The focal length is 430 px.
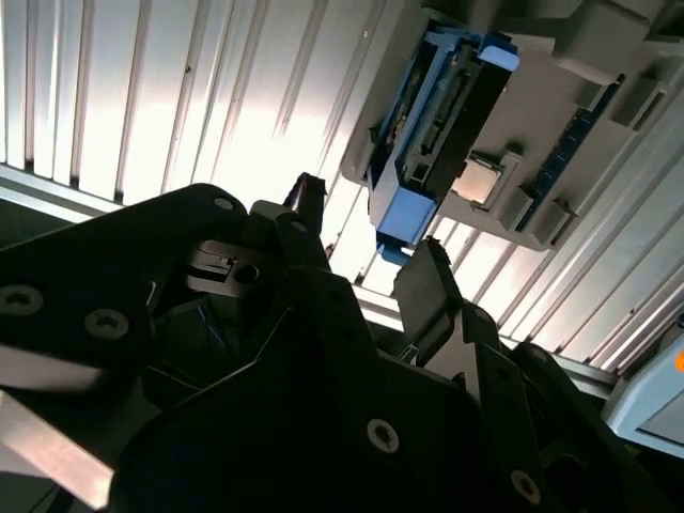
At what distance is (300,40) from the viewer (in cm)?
31.9

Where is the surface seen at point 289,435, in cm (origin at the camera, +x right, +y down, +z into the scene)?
(-0.8, 2.8, 6.5)

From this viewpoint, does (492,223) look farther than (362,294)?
No

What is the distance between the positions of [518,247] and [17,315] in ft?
1.336

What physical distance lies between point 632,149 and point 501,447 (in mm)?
376

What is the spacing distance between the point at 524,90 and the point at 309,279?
308 millimetres

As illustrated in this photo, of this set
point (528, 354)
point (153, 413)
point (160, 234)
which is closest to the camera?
point (153, 413)

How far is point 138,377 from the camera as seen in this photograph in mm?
67

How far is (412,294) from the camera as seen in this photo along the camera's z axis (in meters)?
0.141

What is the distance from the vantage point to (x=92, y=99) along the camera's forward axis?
0.346 meters

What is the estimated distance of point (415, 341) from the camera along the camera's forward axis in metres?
0.128

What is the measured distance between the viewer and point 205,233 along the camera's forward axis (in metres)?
0.094

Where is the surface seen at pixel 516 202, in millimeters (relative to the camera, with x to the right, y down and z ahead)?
(151, -44, 361)

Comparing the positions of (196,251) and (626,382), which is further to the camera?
(626,382)

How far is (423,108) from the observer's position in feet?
0.729

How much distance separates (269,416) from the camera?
0.067 meters

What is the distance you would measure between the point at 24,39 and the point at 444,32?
318 mm

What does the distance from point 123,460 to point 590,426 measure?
9.4 cm

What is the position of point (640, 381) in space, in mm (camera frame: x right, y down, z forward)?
(311, 131, 433)

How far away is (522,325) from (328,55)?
1.086 ft

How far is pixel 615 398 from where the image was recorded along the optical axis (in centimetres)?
46.0

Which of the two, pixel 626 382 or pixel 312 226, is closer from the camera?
pixel 312 226

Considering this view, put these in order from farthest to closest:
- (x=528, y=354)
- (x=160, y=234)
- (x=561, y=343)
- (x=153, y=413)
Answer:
(x=561, y=343) > (x=528, y=354) > (x=160, y=234) > (x=153, y=413)
